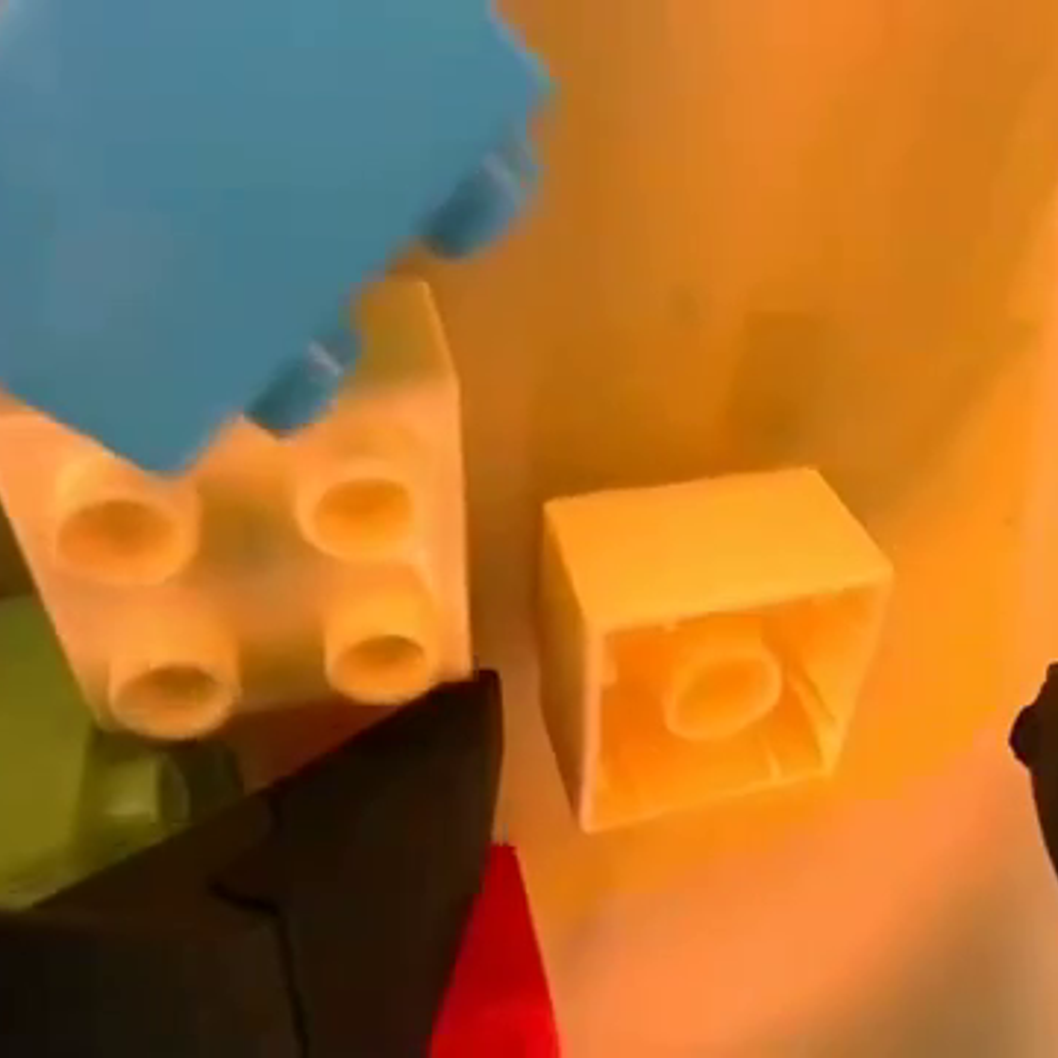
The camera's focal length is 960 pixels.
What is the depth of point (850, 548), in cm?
10.1
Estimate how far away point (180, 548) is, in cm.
6.7
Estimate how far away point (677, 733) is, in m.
0.101
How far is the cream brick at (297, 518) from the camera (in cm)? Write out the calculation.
Physical size ≈ 3.2 cm
Edge pixels: (36, 590), (464, 473)
Size in the image = √((464 - 36)² + (590 - 473)²) = 444 px
Distance = focal length × physical size / size in the image = 960 × 3.2 / 444 = 6.9 cm
